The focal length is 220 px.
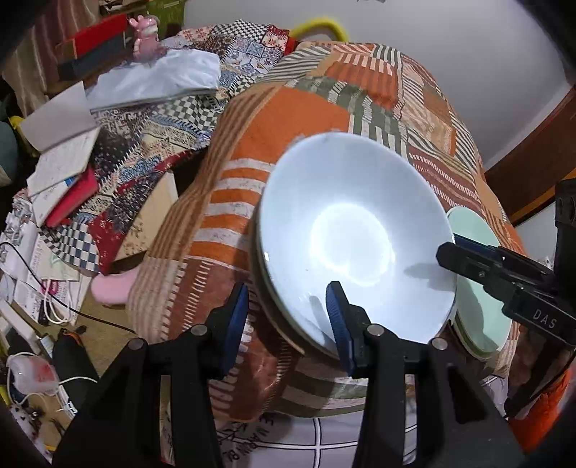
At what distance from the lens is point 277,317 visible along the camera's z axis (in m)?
0.105

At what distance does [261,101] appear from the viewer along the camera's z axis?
25.9 cm

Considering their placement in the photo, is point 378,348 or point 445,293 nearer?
point 378,348

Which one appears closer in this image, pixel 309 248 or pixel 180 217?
pixel 309 248

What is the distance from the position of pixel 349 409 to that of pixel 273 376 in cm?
7.1

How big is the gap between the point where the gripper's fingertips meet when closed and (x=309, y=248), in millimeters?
32

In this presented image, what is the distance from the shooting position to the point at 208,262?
0.142 meters

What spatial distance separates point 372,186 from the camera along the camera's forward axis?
16.2 centimetres

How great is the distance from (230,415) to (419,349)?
11.5 centimetres

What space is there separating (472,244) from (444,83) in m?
1.848

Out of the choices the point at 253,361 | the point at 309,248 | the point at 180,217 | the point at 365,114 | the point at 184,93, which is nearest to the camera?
the point at 253,361

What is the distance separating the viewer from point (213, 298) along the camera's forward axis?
0.129 meters

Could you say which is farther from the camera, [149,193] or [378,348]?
[149,193]

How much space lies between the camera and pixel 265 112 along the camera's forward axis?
23.8 centimetres

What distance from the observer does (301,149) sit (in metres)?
0.121

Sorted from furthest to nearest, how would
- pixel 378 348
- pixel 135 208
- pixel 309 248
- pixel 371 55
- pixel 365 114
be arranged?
pixel 371 55, pixel 365 114, pixel 135 208, pixel 309 248, pixel 378 348

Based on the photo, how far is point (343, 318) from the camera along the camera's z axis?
86 mm

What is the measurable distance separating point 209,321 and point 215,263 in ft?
0.201

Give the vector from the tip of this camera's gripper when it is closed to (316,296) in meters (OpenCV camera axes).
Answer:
(0.018, 0.005, 0.001)

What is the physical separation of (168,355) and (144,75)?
26.89 inches

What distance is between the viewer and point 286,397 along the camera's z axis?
0.117 meters

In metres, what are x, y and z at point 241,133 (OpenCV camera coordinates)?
(-0.051, -0.107, 0.219)

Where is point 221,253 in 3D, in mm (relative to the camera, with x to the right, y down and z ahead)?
(-45, 14, 144)

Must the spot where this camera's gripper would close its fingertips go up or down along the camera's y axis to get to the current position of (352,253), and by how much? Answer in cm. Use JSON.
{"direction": "up", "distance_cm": 2.0}

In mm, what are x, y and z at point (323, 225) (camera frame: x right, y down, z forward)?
(25, -5, 155)

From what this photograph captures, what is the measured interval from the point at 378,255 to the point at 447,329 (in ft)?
0.359

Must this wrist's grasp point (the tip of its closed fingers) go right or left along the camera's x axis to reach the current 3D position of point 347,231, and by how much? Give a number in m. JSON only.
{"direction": "right", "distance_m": 0.044}
